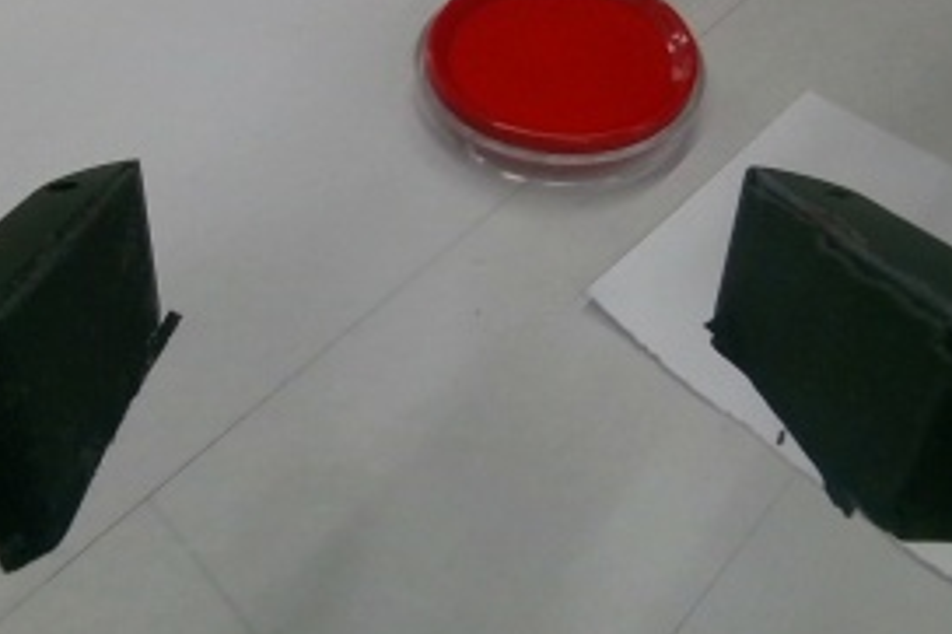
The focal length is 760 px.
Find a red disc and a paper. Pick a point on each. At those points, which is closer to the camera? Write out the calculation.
Red disc: pixel (561, 50), depth ≈ 21.3 cm
Paper: pixel (652, 292), depth ≈ 18.0 cm
Comparison: 18.0 < 21.3
Closer to the camera: paper
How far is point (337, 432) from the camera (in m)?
0.17
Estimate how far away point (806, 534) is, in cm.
14.8
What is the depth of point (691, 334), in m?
0.17
